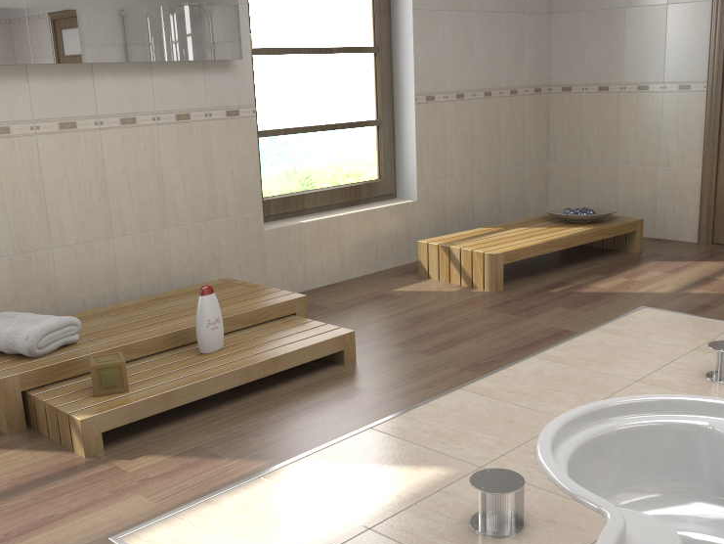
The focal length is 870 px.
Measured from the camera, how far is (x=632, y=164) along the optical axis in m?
6.16

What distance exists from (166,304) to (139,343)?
556 millimetres

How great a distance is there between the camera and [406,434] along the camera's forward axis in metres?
2.98

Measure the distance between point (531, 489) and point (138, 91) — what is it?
2685mm

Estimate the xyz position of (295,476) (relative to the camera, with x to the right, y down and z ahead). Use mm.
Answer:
(-208, 643, 2700)

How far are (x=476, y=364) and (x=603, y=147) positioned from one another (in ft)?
10.5

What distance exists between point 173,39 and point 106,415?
198 centimetres

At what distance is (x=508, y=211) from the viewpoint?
6.37m

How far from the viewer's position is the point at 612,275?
5110 millimetres

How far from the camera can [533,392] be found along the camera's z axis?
10.9 feet

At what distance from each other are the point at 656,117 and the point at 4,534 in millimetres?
4998

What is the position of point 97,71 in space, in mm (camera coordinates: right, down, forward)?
(-1200, -904, 3988)

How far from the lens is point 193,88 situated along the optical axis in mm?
4356

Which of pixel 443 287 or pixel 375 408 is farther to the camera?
pixel 443 287

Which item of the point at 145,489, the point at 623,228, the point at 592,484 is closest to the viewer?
the point at 145,489

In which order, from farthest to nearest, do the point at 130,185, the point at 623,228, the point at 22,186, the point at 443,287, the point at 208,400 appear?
the point at 623,228
the point at 443,287
the point at 130,185
the point at 22,186
the point at 208,400

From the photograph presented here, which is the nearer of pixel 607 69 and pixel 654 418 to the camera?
pixel 654 418

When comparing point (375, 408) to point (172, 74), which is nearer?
point (375, 408)

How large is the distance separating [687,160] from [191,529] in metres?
4.62

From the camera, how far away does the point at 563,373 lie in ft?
11.5

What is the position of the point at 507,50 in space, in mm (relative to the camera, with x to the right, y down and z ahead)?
(1018, -1543, 6105)

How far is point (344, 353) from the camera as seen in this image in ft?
12.2

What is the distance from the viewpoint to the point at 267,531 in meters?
2.38
